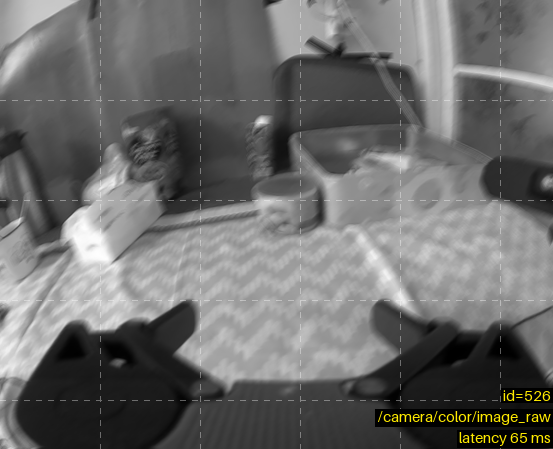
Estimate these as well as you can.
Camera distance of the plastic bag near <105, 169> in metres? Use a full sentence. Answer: From the viewpoint of this photo, the plastic bag near <105, 169> is 0.528 m away.
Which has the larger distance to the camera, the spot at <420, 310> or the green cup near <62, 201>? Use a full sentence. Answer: Of the spot at <420, 310> and the green cup near <62, 201>, the camera is farther from the green cup near <62, 201>.
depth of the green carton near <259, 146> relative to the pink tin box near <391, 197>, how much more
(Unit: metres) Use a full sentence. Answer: In this image, the green carton near <259, 146> is behind the pink tin box near <391, 197> by roughly 0.222 m.
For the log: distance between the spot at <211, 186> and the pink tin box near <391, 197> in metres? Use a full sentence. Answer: The real-world distance between the spot at <211, 186> and the pink tin box near <391, 197> is approximately 0.366 m.
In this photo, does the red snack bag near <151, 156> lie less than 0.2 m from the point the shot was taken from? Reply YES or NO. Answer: NO
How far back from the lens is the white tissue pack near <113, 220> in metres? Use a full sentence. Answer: As far as I can tell, the white tissue pack near <113, 220> is 0.340 m from the camera.
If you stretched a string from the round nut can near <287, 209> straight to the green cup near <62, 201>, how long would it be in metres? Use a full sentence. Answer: Taking depth into account, the round nut can near <287, 209> and the green cup near <62, 201> are 0.544 m apart.
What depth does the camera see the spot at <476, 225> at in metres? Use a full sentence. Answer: In camera coordinates, the spot at <476, 225> has a depth of 0.305 m.
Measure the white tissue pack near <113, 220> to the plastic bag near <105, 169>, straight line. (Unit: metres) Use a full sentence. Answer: distance from the white tissue pack near <113, 220> to the plastic bag near <105, 169> is roughly 0.270 m
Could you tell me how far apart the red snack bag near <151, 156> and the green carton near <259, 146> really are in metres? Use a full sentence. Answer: The distance from the red snack bag near <151, 156> to the green carton near <259, 146> is 0.215 m.
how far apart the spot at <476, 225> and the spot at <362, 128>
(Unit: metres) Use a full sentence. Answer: From the spot at <476, 225> to the spot at <362, 128> it is 0.358 m.
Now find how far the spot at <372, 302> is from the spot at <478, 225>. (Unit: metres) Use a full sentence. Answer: The actual distance between the spot at <478, 225> and the spot at <372, 302> is close to 0.214 m.
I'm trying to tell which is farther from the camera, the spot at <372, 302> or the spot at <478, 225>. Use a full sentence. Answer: Between the spot at <372, 302> and the spot at <478, 225>, the one lying at greater depth is the spot at <478, 225>.
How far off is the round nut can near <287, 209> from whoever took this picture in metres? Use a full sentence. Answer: As far as I can tell, the round nut can near <287, 209> is 0.324 m from the camera.
